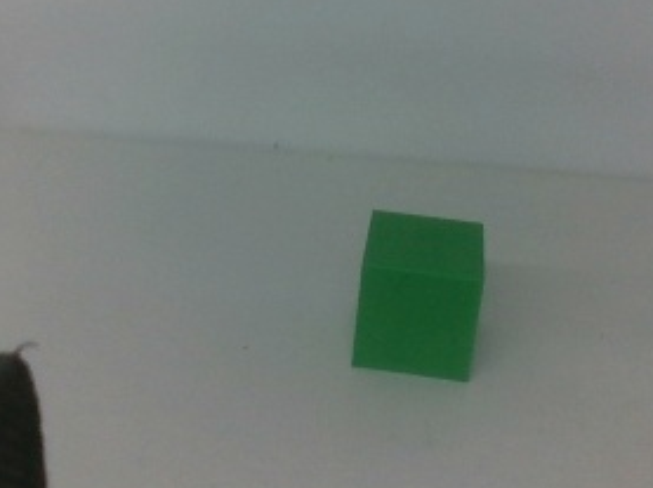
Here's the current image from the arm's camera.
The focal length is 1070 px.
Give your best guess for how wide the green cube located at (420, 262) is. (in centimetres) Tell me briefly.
Measured across, the green cube located at (420, 262) comes to 4.8 centimetres.
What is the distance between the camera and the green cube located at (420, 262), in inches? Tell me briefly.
The camera sees the green cube located at (420, 262) at a depth of 17.3 inches.
